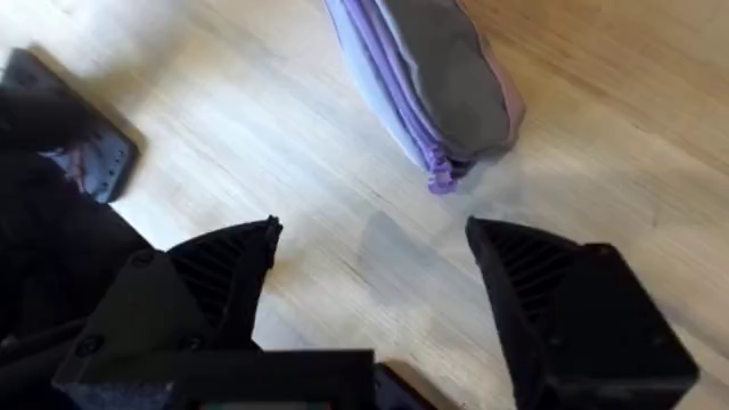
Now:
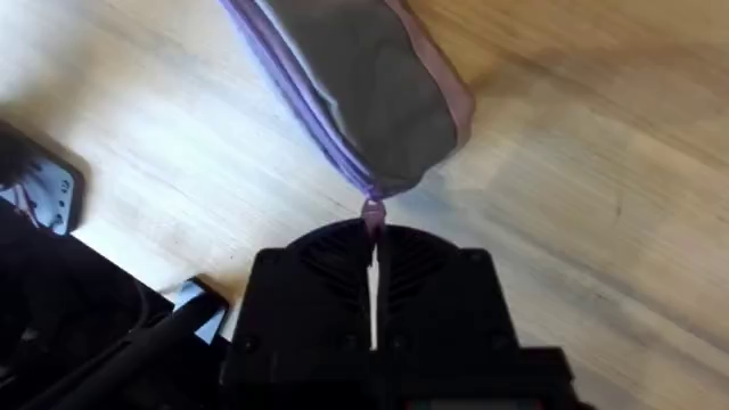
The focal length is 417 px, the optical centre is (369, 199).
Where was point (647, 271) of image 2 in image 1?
[683, 289]
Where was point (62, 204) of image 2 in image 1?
[111, 173]
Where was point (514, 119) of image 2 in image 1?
[559, 128]
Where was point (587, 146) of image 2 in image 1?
[627, 159]
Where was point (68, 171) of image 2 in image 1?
[126, 143]
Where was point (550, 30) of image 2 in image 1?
[599, 52]
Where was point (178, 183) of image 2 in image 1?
[227, 164]
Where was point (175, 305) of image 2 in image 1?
hidden
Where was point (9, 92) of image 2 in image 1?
[92, 69]
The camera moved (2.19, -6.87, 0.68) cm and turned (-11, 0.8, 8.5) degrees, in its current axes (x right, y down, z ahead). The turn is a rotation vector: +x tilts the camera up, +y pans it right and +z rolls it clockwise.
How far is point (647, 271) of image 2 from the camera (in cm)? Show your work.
Match in image 1: (683, 289)
Lens distortion: small
Without the rotation = (683, 289) rotated by (11, -0.8, -8.5) degrees = (674, 162)
Parallax in y = 162 - 271 = -109 px
Pixels from centre = 162 - 199 = -37 px
Depth = (focal length · move down - pixels from centre · move ahead) / parallax = (417 · (-6.87) - (-37) · 0.68) / (-109) = (-2864.79 - (-25.16)) / (-109) = -2839.63 / (-109) = 26.1 cm
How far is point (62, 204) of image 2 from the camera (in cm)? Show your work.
Match in image 1: (111, 173)
Lens distortion: small
Without the rotation = (111, 173) rotated by (11, -0.8, -8.5) degrees = (90, 131)
Parallax in y = 131 - 204 = -73 px
Pixels from centre = 131 - 199 = -68 px
Depth = (focal length · move down - pixels from centre · move ahead) / parallax = (417 · (-6.87) - (-68) · 0.68) / (-73) = (-2864.79 - (-46.24)) / (-73) = -2818.55 / (-73) = 38.6 cm
